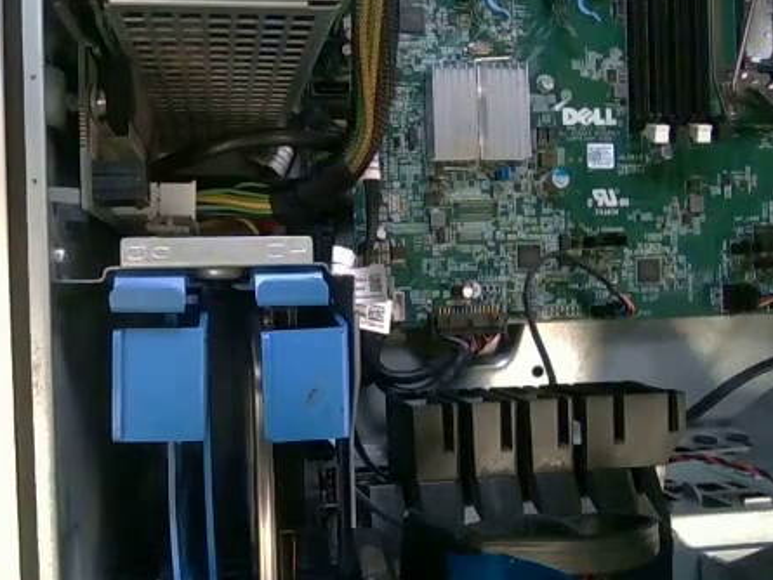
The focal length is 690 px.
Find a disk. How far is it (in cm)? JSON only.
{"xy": [306, 372], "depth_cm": 15.9}
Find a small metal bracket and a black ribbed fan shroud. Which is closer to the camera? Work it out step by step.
Small metal bracket: pixel (218, 252), depth ~ 15.6 cm
Black ribbed fan shroud: pixel (530, 443), depth ~ 22.9 cm
Compare the depths: 15.6 < 22.9
Answer: small metal bracket
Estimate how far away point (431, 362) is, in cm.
29.1
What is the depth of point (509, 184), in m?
0.302
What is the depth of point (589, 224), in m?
0.307
